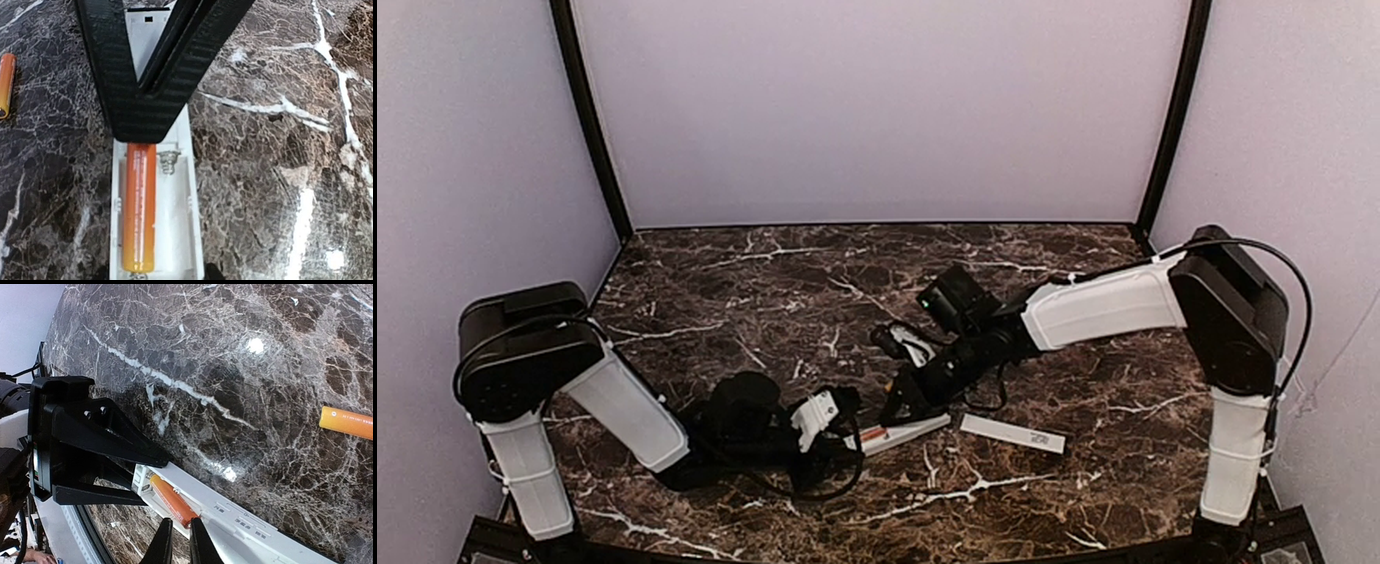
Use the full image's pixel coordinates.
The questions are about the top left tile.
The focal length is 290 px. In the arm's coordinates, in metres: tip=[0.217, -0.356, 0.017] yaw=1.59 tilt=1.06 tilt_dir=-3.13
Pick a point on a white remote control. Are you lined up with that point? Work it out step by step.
White remote control: at (175, 242)
Spot straight below the gripper: (158, 277)
Gap right in the picture ≈ 0.006 m
Gap up in the picture ≈ 0.011 m
Picture right, in the arm's axes = (cos(yaw), sin(yaw)) = (cos(1.59), sin(1.59)) = (-0.019, 1.000)
Picture up, in the arm's axes = (-sin(yaw), cos(yaw)) = (-1.000, -0.019)
Move = gap right · picture right + gap up · picture up = 0.006 · (-0.019, 1.000) + 0.011 · (-1.000, -0.019) = (-0.011, 0.006) m
Target = tip + move = (0.217, -0.356) + (-0.011, 0.006) = (0.206, -0.350) m
Length of the move = √((-0.011)² + 0.006²) = 0.013 m
Lined up (within 0.02 m)? 0.013 < 0.02, so yes
